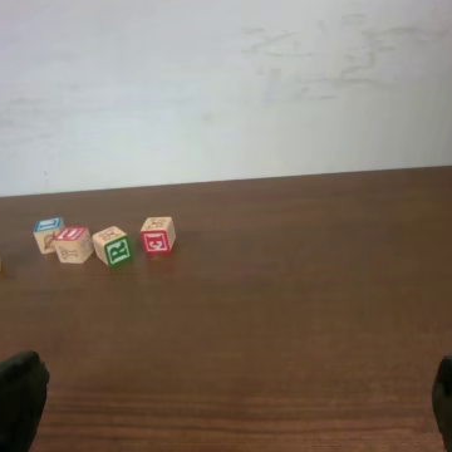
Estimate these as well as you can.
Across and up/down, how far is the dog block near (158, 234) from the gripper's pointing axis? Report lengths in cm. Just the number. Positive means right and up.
-9.0, -12.8
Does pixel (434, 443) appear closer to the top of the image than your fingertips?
no
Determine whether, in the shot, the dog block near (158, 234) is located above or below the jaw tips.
above
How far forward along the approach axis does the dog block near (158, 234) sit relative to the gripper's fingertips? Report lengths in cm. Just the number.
33.8
